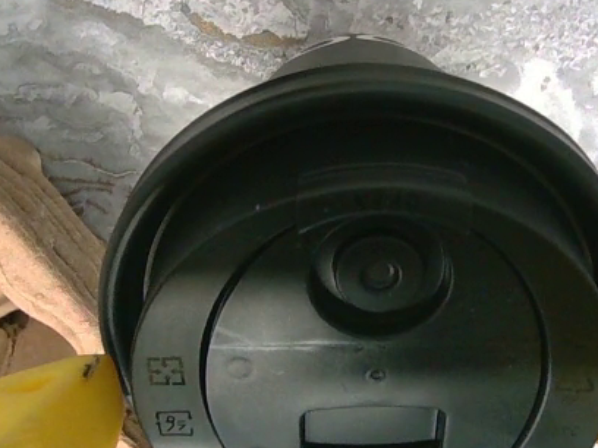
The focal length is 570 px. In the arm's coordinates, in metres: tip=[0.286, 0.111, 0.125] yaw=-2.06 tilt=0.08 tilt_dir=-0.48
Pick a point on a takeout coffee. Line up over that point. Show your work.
Takeout coffee: pixel (377, 296)
Spot straight below the gripper: (355, 379)
Gap right in the picture: about 0.003 m
Gap up in the picture: about 0.021 m
Picture right, in the arm's axes = (cos(yaw), sin(yaw)) = (cos(-2.06), sin(-2.06)) = (-0.470, -0.883)
Picture up, in the arm's axes = (-sin(yaw), cos(yaw)) = (0.883, -0.470)
Move = gap right * picture right + gap up * picture up = 0.003 * (-0.470, -0.883) + 0.021 * (0.883, -0.470) = (0.017, -0.013) m
New position = tip + move = (0.286, 0.111) + (0.017, -0.013) = (0.303, 0.098) m
Distance to move = sqrt(0.017^2 + (-0.013)^2) = 0.021 m
Lined up already (within 0.02 m)? 0.021 >= 0.02, so no
